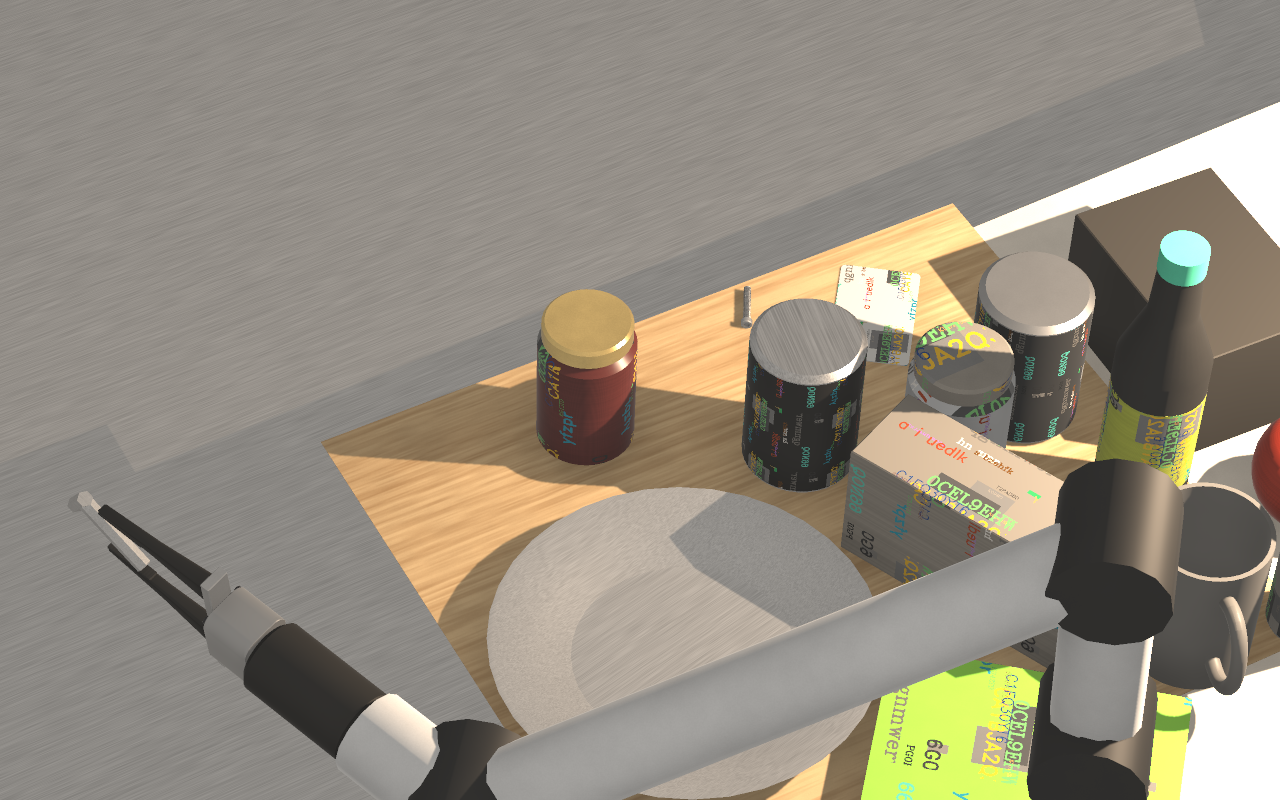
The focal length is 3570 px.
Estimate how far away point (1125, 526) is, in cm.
177.4
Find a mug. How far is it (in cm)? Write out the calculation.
Position in the image: (1219, 604)
Endpoints: (1198, 688), (1231, 487)
Size in pixels = sqrt((1231 - 1198)^2 + (688 - 487)^2) = 204 px
True size ≈ 12.6 cm
Distance from the camera = focal length * true size / size in pixels = 3570 * 12.6 / 204 = 220.5 cm
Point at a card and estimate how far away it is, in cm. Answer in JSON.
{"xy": [881, 309], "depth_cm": 239.7}
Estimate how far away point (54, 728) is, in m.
3.066
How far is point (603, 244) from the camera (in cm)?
347.8
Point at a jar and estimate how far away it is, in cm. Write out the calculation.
Position in the image: (586, 377)
Endpoints: (585, 464), (588, 289)
Size in pixels = sqrt((588 - 585)^2 + (464 - 289)^2) = 175 px
True size ≈ 11.6 cm
Distance from the camera = focal length * true size / size in pixels = 3570 * 11.6 / 175 = 236.6 cm
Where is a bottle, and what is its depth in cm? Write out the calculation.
Position in the image: (1162, 367)
Endpoints: (1116, 344), (1212, 364)
Size in pixels = sqrt((1212 - 1116)^2 + (364 - 344)^2) = 98 px
True size ≈ 5.9 cm
Distance from the camera = focal length * true size / size in pixels = 3570 * 5.9 / 98 = 214.9 cm
